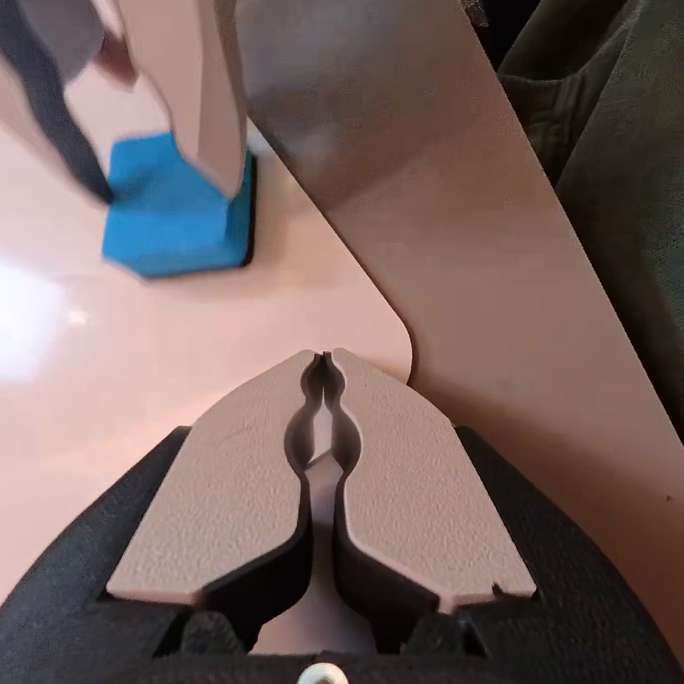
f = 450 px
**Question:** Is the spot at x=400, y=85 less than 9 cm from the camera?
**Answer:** no

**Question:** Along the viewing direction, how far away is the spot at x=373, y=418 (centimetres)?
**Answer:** 9.8 cm, roughly.

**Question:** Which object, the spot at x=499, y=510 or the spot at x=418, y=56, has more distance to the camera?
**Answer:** The spot at x=418, y=56 is deeper.

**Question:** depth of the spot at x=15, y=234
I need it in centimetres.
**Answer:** Roughly 20.4 cm from the viewpoint.

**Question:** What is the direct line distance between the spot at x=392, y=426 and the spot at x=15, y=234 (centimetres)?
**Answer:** About 20.4 cm, straight-line.

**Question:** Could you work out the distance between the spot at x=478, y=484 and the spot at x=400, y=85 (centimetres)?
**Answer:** They're about 15.1 cm apart.

